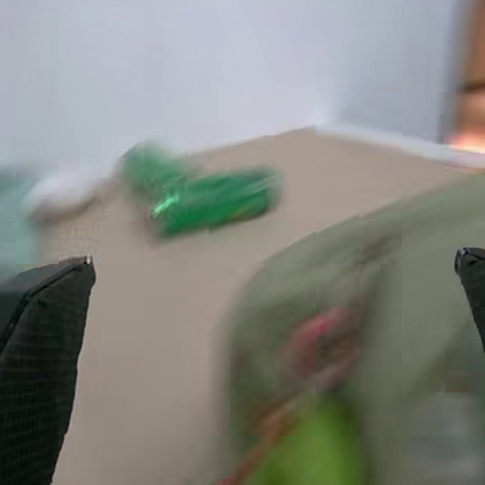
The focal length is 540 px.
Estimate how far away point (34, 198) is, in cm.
59.9
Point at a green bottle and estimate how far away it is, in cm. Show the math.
Position in the image: (220, 198)
Endpoints: (210, 176), (220, 226)
Size in the image = √((220 − 210)² + (226 − 176)²) = 51 px
Physical size ≈ 5.5 cm
Depth = focal length × physical size ÷ size in the image = 540 × 5.5 ÷ 51 = 58.2 cm
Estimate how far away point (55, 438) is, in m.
0.08
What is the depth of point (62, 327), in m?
0.09
